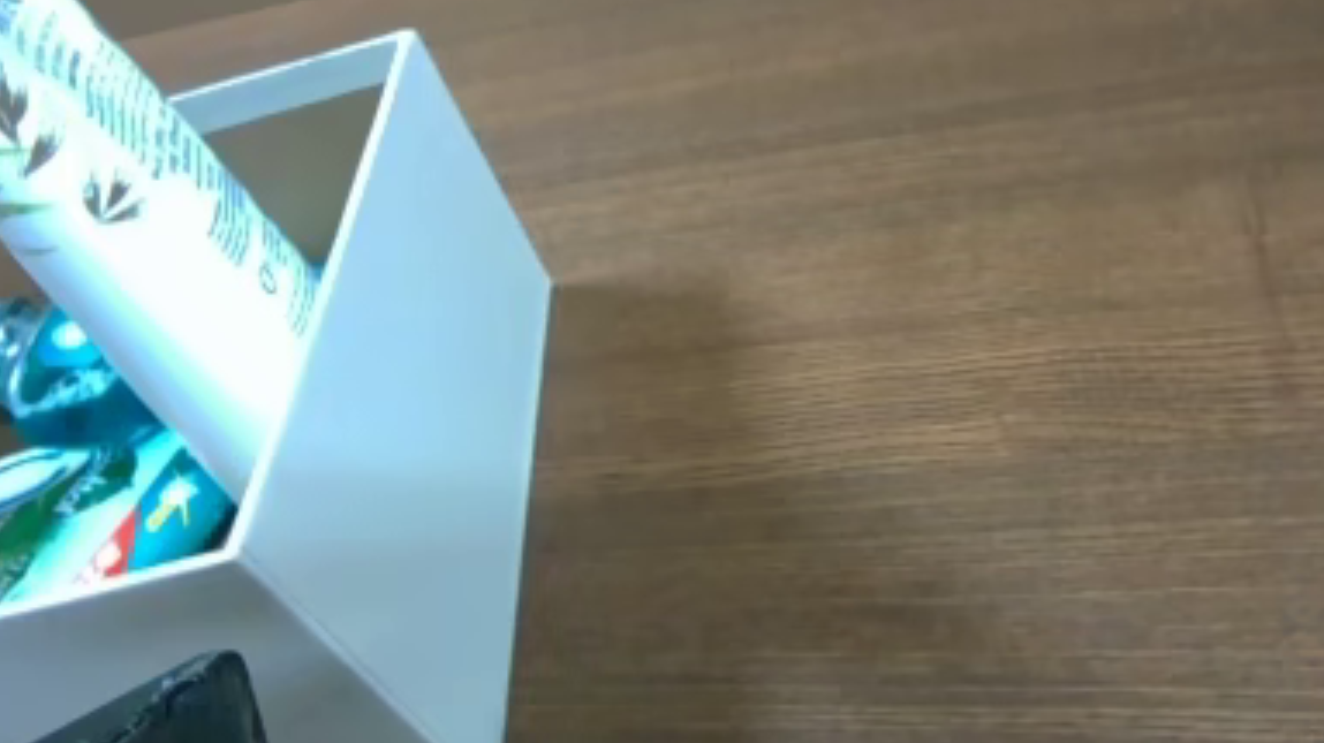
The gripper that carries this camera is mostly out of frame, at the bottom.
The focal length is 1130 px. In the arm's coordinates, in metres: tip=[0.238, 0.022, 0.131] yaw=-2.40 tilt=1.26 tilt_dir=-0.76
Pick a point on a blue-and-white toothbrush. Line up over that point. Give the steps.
Blue-and-white toothbrush: pixel (22, 475)
Where the gripper would land: below the image
Offset right in the image: about -0.250 m
Offset up in the image: about 0.142 m
Image right, in the arm's axes = (cos(yaw), sin(yaw)) = (cos(-2.40), sin(-2.40)) = (-0.737, -0.675)
Image up, in the arm's axes = (-sin(yaw), cos(yaw)) = (0.675, -0.737)
Move = offset right * image right + offset up * image up = -0.250 * (-0.737, -0.675) + 0.142 * (0.675, -0.737) = (0.280, 0.064) m
New position = tip + move = (0.238, 0.022) + (0.280, 0.064) = (0.518, 0.086) m
Length of the move = sqrt(0.280^2 + 0.064^2) = 0.287 m
Lined up already (within 0.02 m)? 0.287 >= 0.02, so no
